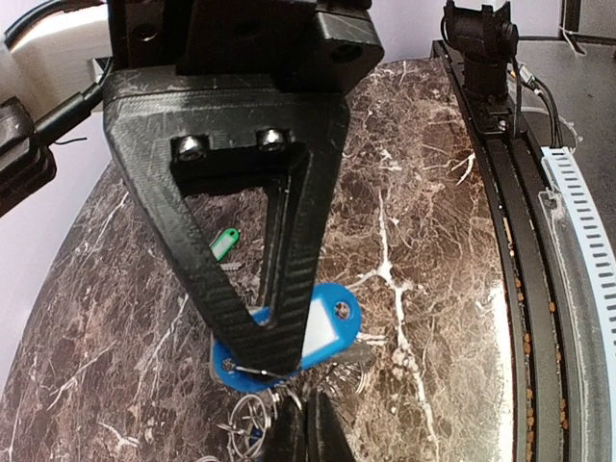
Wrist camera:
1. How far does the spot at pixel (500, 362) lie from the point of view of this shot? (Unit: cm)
21.7
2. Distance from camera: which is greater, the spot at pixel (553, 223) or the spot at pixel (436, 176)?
spot at pixel (436, 176)
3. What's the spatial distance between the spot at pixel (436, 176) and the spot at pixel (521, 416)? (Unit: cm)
25.9
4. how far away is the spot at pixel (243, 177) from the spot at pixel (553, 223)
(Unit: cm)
31.2
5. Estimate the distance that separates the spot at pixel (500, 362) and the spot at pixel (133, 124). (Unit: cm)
28.1
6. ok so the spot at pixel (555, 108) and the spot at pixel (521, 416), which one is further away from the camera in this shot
spot at pixel (555, 108)
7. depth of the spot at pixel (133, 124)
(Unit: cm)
6.6
